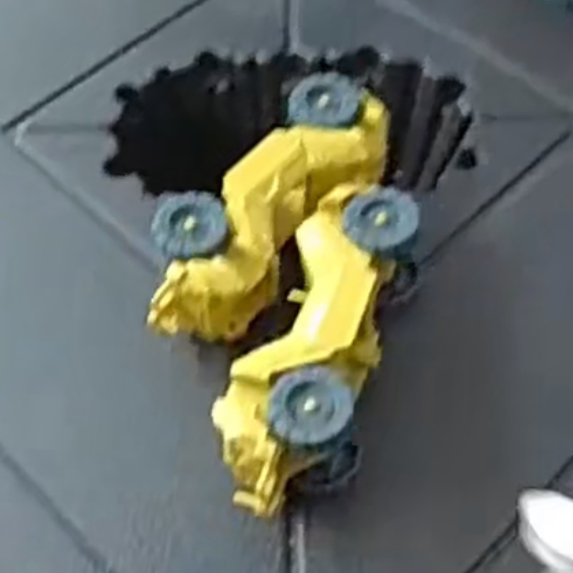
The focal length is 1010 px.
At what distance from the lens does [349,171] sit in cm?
54.5

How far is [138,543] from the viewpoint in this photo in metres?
0.475

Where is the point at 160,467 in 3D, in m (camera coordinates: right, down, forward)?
(-0.063, 0.090, 0.501)

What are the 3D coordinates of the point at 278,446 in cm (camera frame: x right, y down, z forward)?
(-0.4, 7.0, 44.6)

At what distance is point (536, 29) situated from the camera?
0.672 meters

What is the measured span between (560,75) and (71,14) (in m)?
0.327

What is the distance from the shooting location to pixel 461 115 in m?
0.632

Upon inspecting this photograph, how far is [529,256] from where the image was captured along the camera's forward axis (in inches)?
22.19

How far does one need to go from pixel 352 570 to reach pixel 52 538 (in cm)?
14.2

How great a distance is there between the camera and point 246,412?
45.6 cm

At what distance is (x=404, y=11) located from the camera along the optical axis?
68.0 centimetres

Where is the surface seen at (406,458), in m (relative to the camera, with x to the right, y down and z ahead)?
(0.059, 0.085, 0.504)

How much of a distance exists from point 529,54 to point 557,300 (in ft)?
0.634

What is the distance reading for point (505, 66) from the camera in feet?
2.146

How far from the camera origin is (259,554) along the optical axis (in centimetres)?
47.6
